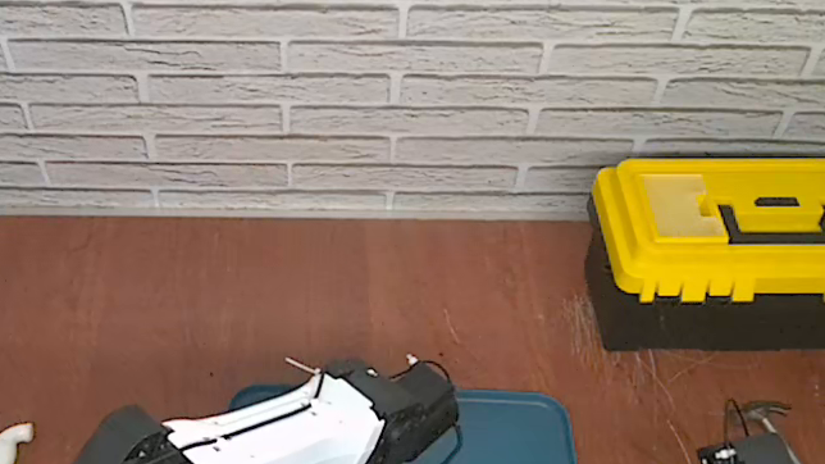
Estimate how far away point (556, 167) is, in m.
1.207
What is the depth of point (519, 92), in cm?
112.3
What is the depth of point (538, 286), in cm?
116.4
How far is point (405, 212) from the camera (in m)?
1.260
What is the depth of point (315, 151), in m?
1.186
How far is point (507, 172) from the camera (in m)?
1.217
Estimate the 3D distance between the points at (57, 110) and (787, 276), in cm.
86.2
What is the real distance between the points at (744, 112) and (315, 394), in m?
0.763
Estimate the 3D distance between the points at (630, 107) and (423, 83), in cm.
26.0
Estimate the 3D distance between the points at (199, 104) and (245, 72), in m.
0.074
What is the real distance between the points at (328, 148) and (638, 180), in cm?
38.3
